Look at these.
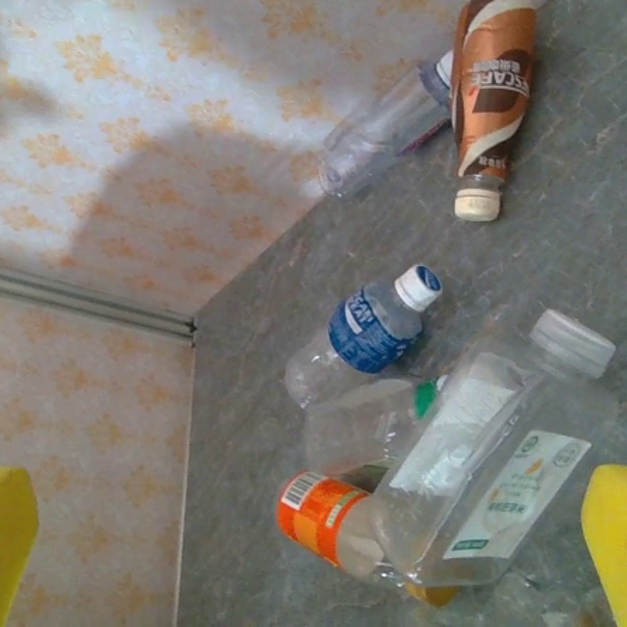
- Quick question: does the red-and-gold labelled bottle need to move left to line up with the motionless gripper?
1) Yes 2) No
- 1
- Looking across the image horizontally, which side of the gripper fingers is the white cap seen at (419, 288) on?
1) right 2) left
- 1
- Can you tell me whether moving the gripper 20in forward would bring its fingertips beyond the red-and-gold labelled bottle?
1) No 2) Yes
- 2
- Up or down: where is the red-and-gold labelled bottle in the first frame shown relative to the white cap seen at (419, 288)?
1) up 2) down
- 1
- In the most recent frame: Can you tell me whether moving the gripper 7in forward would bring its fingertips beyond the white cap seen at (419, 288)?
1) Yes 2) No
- 2
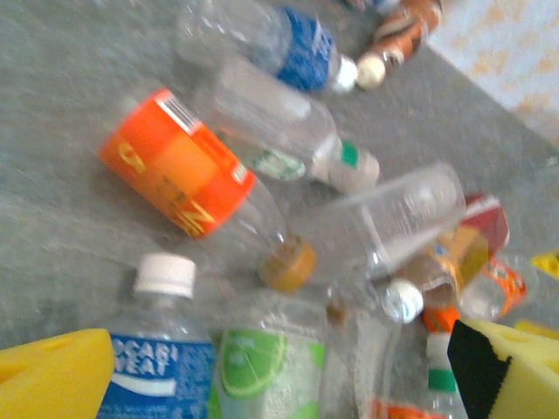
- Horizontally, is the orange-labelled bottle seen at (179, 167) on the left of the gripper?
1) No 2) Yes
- 2
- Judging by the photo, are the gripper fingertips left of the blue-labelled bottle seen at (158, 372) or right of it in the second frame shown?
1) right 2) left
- 1
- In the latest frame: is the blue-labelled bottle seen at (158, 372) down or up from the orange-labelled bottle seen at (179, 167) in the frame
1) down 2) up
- 1
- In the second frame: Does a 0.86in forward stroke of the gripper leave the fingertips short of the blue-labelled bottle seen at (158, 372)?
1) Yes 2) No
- 1
